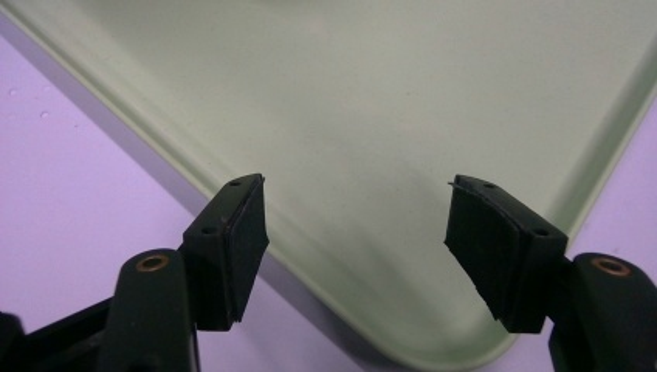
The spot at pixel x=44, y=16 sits 18 centimeters from the camera.
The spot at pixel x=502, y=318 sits 8 centimeters from the camera.
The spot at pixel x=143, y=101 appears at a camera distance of 16 centimeters.
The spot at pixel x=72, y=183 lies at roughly 15 centimeters from the camera.
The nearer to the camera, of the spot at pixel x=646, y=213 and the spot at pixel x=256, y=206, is the spot at pixel x=256, y=206.
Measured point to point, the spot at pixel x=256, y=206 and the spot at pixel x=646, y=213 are 17 centimeters apart.
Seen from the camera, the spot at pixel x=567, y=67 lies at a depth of 17 centimeters.
